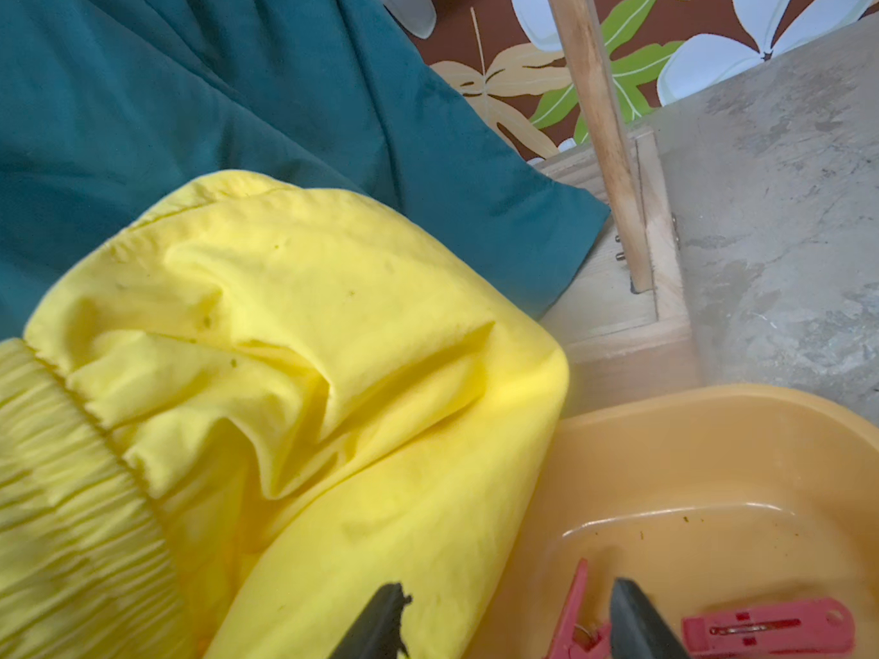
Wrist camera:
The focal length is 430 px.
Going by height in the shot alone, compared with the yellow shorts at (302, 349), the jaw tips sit lower.
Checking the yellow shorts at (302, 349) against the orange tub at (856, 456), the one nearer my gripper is the yellow shorts.
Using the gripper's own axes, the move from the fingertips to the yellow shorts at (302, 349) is 6.5 cm left, 3.0 cm up and 6.1 cm forward.
